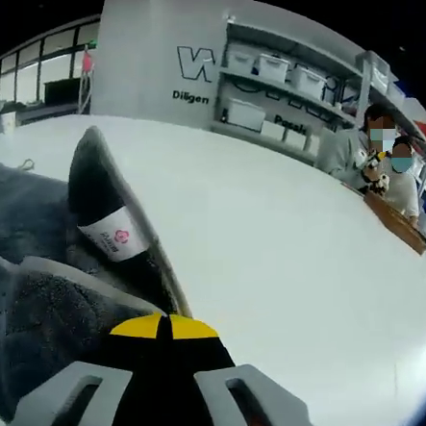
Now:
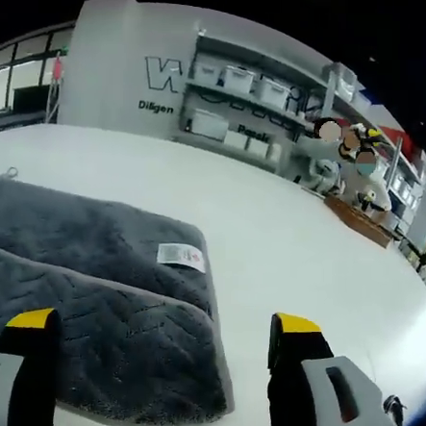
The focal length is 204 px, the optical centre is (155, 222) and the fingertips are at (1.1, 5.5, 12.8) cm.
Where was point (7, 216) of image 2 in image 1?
[10, 210]
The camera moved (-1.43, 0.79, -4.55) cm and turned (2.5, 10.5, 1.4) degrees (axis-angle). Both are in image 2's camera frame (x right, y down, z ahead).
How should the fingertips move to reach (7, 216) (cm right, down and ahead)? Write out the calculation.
Same point in image 1: (10, 210)
Lens distortion: large, but it has little effect on this depth
With the camera's turn undone = (10, 210) rotated by (-2.5, -10.5, -1.4) degrees = (-55, 222)
Shift in x = -55 − 7 = -62 px
Pixels from centre = -55 − 155 = -210 px
Depth = (focal length × move right − pixels from centre × move ahead) / shift = (204 × (-1.43) − (-210) × (-4.55)) / (-62) = (-291.72 − 955.5) / (-62) = -1247.22 / (-62) = 20.1 cm
Right of the camera ≈ -18.2 cm
Down from the camera ≈ -0.7 cm
From the fingertips = (right, down, depth) − fingertips = (-18.2, -0.7, 20.1) − (1.1, 5.5, 12.8) = (-19.3, -6.2, 7.3) cm
Between the fingers? no
